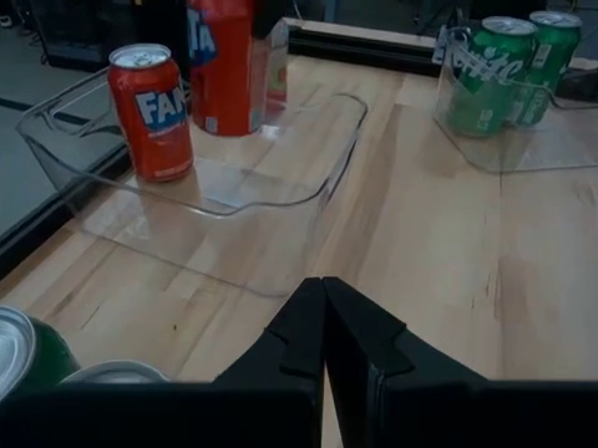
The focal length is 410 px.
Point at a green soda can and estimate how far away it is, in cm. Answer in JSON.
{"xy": [557, 24], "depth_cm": 42.9}
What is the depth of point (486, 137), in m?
0.491
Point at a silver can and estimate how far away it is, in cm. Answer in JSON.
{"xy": [113, 372], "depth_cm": 14.7}
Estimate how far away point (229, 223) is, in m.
0.385
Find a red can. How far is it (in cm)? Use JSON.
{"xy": [145, 81], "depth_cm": 34.6}
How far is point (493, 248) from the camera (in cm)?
36.4
